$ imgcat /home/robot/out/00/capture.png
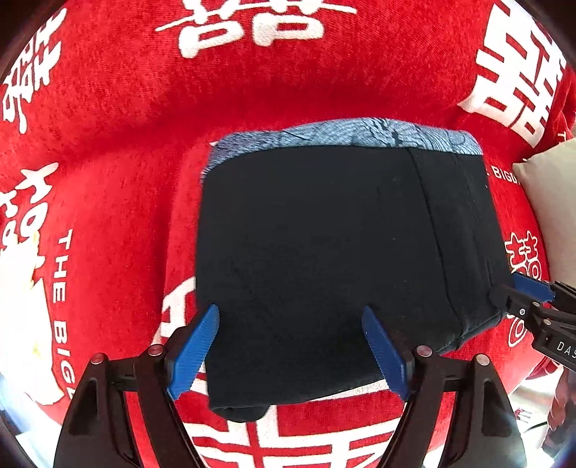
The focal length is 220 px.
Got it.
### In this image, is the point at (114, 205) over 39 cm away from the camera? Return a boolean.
False

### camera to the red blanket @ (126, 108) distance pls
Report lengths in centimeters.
The red blanket @ (126, 108) sits about 17.2 cm away.

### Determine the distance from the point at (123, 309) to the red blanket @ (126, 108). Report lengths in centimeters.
That's roughly 23.6 cm.

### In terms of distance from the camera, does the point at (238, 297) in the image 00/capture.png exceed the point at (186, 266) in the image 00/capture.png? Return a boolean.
False

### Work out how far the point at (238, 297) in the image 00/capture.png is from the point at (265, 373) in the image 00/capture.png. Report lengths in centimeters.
About 4.7 cm.

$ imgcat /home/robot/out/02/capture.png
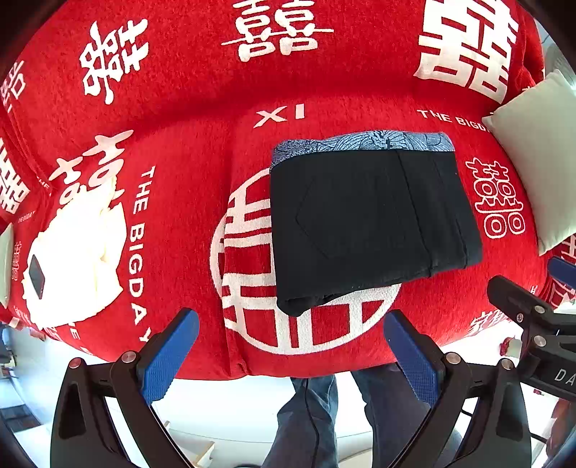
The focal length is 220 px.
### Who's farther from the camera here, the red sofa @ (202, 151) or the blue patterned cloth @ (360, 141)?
The red sofa is more distant.

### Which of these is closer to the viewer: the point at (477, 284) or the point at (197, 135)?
It looks like the point at (477, 284) is nearer.

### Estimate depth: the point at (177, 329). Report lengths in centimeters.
Approximately 8.7 cm.

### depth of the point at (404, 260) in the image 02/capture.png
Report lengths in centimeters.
22.1 cm from the camera.

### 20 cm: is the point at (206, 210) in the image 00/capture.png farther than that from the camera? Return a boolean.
False

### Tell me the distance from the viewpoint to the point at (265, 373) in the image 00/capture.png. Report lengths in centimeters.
Its depth is about 11.1 cm.

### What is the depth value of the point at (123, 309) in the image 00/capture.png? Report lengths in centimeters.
About 18.9 cm.

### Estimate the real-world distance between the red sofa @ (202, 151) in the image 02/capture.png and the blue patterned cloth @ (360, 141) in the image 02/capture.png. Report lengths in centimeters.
It's about 29.6 cm.

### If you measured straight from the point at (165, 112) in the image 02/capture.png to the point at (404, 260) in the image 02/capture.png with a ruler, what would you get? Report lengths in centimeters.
Roughly 51.5 cm.

